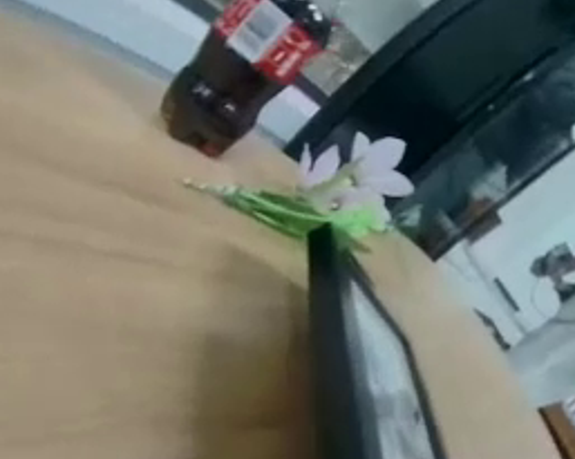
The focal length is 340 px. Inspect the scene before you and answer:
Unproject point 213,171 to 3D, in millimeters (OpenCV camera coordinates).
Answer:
(-47, -38, 232)

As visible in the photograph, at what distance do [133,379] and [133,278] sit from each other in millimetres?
42

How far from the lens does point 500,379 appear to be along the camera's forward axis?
34.5 centimetres

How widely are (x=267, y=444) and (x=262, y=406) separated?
0.62 inches

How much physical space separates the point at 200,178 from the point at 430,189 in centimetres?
64.2

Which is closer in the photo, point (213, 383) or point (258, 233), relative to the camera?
point (213, 383)

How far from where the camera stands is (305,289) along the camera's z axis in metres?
0.199

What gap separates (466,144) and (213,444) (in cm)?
73.6

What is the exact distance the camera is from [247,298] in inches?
6.32

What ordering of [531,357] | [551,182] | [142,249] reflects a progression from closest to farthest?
[142,249], [531,357], [551,182]

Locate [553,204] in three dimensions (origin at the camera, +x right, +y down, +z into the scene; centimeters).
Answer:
(163.2, -27.3, 177.2)

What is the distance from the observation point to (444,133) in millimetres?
656

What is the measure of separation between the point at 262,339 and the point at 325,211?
122 mm

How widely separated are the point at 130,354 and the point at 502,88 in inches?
29.48

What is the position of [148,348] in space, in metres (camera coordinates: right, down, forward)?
(-0.048, 0.037, 0.110)

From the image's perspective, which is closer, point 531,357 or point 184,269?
point 184,269

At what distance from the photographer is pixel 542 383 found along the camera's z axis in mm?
764

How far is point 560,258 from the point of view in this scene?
0.965 meters

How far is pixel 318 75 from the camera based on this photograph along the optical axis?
1.214 meters

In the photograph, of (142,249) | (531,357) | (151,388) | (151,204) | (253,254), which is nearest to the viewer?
(151,388)

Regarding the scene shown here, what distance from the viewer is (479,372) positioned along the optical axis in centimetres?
30.7

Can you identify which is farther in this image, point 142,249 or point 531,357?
point 531,357

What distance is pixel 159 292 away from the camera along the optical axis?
13.2 centimetres
